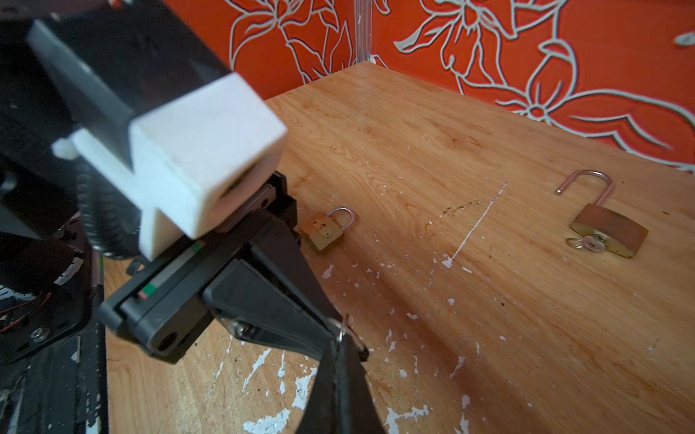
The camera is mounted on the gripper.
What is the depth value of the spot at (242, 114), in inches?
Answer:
around 2.4 in
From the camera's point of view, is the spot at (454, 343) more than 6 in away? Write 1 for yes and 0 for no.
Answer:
1
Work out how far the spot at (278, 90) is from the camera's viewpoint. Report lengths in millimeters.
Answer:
around 683 mm
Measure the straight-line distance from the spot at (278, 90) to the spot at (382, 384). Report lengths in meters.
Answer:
around 0.687 m
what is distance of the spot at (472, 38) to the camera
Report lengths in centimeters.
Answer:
around 51.3 cm
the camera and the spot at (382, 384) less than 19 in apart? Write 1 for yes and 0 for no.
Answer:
1
